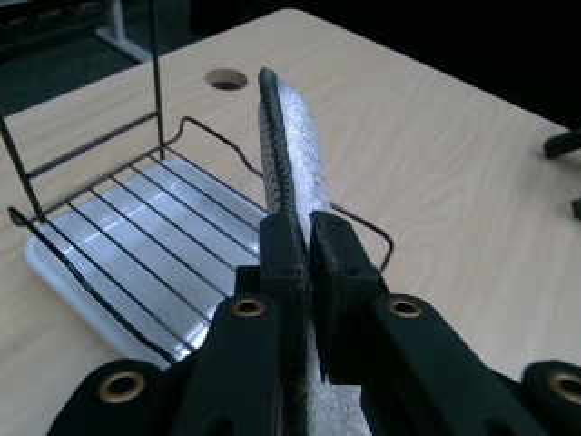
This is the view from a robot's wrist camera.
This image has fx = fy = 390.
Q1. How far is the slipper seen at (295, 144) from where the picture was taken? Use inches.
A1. 5.9 inches

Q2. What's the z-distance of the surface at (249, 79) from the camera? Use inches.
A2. 18.3 inches

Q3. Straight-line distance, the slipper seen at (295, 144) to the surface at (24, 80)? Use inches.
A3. 76.0 inches

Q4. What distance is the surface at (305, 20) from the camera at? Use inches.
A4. 23.9 inches

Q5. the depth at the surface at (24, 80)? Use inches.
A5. 63.0 inches

